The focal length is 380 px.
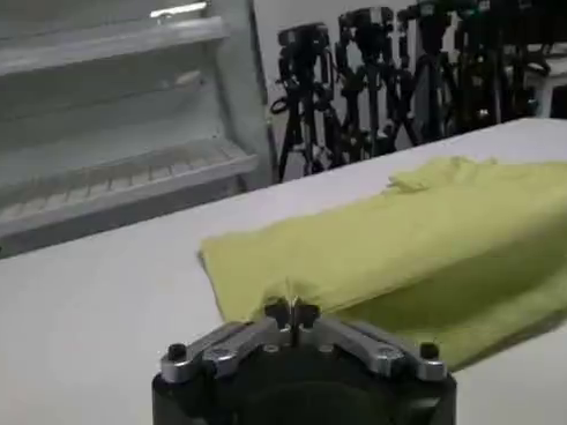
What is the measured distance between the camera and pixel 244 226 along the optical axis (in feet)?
1.686

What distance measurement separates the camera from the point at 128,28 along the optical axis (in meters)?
1.230

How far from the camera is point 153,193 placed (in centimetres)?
100.7

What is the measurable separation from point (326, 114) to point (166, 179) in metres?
0.506

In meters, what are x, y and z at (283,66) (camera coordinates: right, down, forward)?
(-0.002, -0.502, 1.316)

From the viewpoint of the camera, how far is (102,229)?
1.296 metres

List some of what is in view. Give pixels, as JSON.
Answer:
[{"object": "shirt", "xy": [452, 232]}]

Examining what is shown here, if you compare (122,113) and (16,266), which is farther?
(122,113)

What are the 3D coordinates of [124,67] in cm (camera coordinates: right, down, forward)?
(-51.7, -46.9, 121.3)

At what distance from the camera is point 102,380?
289mm

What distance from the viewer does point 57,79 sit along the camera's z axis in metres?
1.155

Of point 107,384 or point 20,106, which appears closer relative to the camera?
point 107,384

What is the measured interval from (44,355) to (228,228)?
0.847 feet

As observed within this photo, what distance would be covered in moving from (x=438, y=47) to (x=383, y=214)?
1.191 metres

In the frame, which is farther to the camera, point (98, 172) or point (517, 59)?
point (517, 59)

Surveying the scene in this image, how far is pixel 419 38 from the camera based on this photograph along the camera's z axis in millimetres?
1427

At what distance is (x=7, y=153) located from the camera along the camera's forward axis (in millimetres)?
1161

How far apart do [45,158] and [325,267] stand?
1180 millimetres
